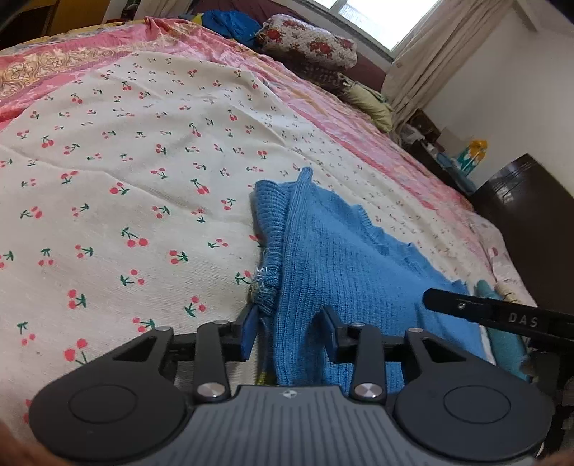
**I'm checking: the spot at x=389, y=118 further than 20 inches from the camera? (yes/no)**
Yes.

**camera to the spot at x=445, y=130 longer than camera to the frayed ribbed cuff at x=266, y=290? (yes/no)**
Yes.

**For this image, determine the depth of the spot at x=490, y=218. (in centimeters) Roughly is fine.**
Roughly 127 centimeters from the viewpoint.

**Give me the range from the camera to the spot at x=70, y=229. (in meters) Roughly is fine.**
The spot at x=70, y=229 sits about 0.12 meters away.

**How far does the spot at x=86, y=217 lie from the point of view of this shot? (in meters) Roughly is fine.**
About 0.14 meters.

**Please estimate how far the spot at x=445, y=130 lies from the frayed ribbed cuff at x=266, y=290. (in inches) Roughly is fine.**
103 inches or so.

